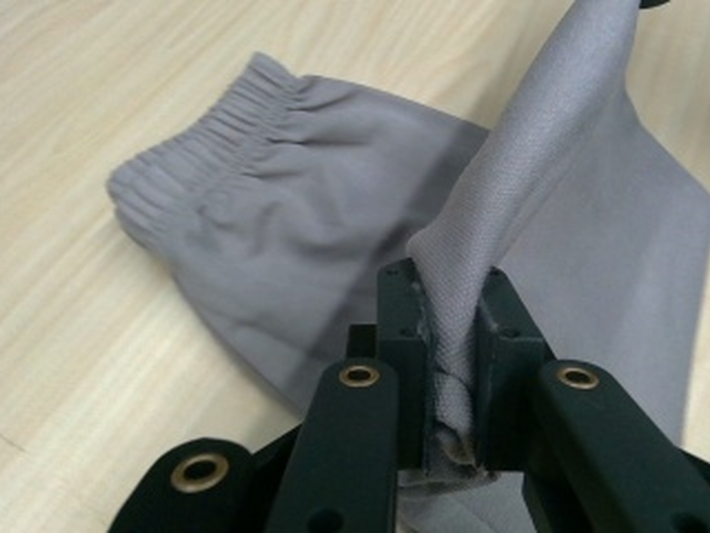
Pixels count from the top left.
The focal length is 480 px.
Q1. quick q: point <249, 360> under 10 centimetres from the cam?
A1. no

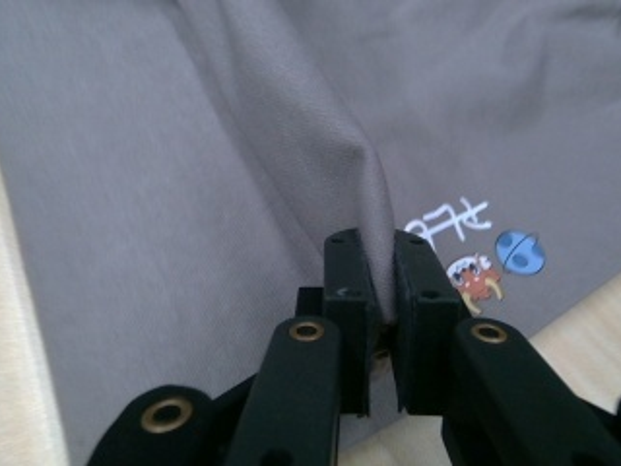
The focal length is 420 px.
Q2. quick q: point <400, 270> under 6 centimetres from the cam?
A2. no

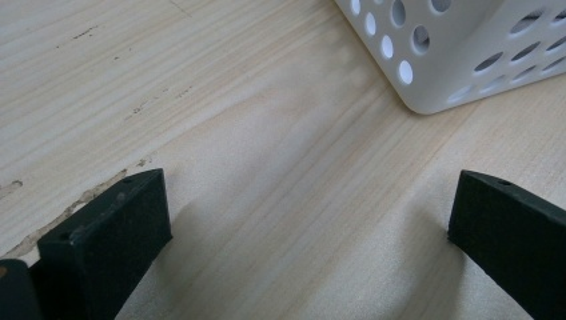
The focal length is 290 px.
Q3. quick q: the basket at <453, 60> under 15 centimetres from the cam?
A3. yes

